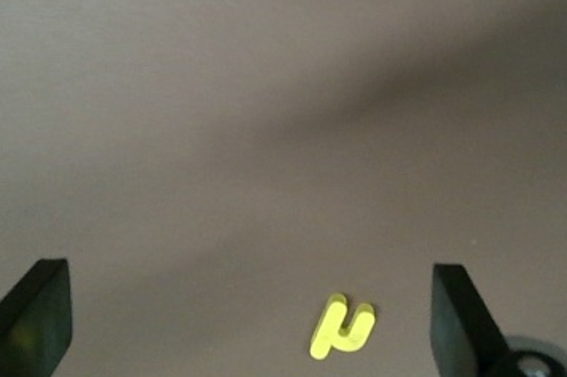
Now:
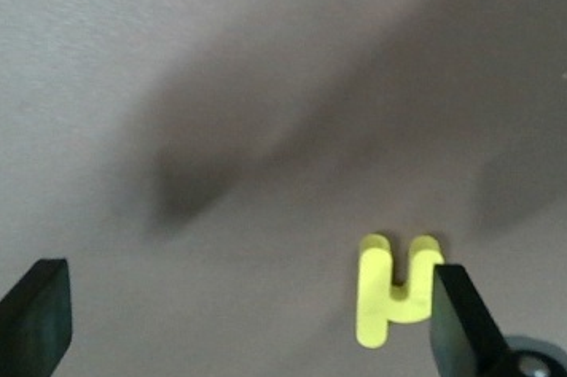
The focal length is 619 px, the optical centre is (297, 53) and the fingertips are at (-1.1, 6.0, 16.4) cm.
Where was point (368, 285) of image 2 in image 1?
[327, 321]
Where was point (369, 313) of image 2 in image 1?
[322, 338]
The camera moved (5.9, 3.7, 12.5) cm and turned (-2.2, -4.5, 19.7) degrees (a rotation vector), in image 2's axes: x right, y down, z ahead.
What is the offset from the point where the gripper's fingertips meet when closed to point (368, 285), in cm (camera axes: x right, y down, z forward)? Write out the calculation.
Same point in image 1: (327, 321)
Lens distortion: small
Corrected for the turn = (327, 321) rotated by (2.2, 4.5, -19.7) degrees = (459, 263)
Disparity in x = 459 - 368 = 91 px
Pixels from centre = 459 - 297 = 162 px
Depth = (focal length * move right - pixels from centre * move ahead) / disparity = (619 * 5.9 - 162 * 12.5) / 91 = (3652.1 - 2025) / 91 = 1627.1 / 91 = 17.9 cm
Right of the camera = (x - centre x) * depth / focal length = (368 - 297) * 17.9 / 619 = 2.1 cm
Down from the camera = (y - centre y) * depth / focal length = (285 - 53) * 17.9 / 619 = 6.7 cm
Offset = (right, down, depth) - fingertips = (2.1, 6.7, 17.9) - (-1.1, 6.0, 16.4) = (3.2, 0.7, 1.5) cm
Between the fingers? maybe
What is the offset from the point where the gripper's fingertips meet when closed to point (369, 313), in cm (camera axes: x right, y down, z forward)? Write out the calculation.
Same point in image 1: (322, 338)
Lens distortion: small
Corrected for the turn = (322, 338) rotated by (2.2, 4.5, -19.7) degrees = (460, 280)
Disparity in x = 460 - 369 = 91 px
Pixels from centre = 460 - 297 = 163 px
Depth = (focal length * move right - pixels from centre * move ahead) / disparity = (619 * 5.9 - 163 * 12.5) / 91 = (3652.1 - 2037.5) / 91 = 1614.6 / 91 = 17.7 cm
Right of the camera = (x - centre x) * depth / focal length = (369 - 297) * 17.7 / 619 = 2.1 cm
Down from the camera = (y - centre y) * depth / focal length = (313 - 53) * 17.7 / 619 = 7.4 cm
Offset = (right, down, depth) - fingertips = (2.1, 7.4, 17.7) - (-1.1, 6.0, 16.4) = (3.2, 1.4, 1.3) cm
Between the fingers? maybe
